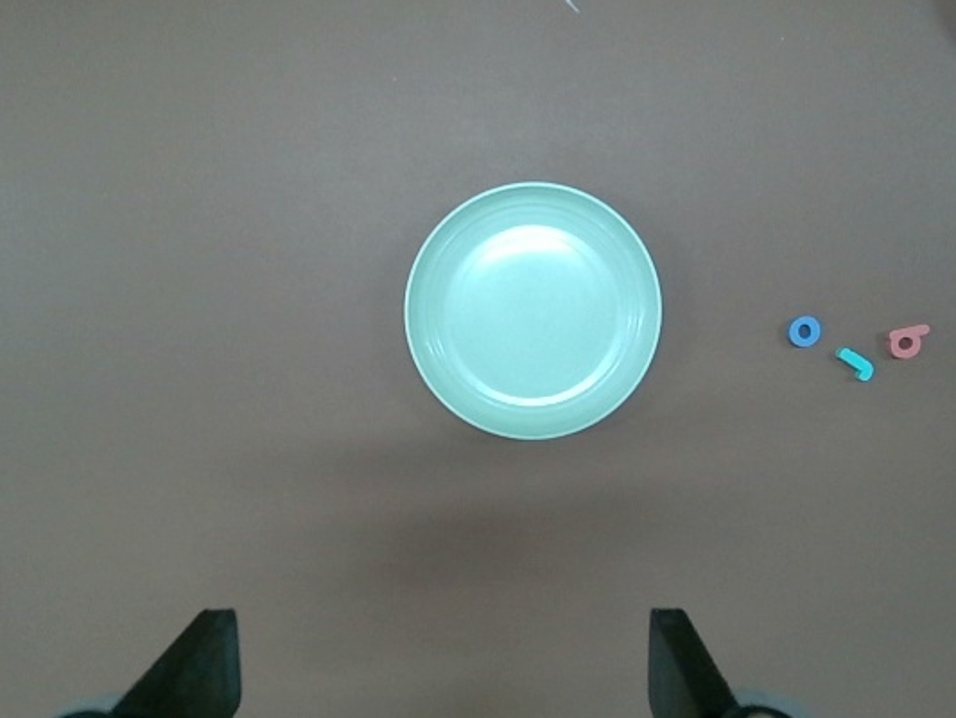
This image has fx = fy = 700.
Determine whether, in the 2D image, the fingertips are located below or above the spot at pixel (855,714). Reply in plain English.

The fingertips appear above the spot at pixel (855,714) in the 2D image.

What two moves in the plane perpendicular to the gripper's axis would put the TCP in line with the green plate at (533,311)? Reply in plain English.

The in-plane displacement from the gripper axis to the green plate at (533,311) amounts to 4 cm to the right and 7 cm up.

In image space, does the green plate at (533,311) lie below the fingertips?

No.

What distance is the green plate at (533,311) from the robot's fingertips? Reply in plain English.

From the fingertips, the distance to the green plate at (533,311) comes to 41 cm.

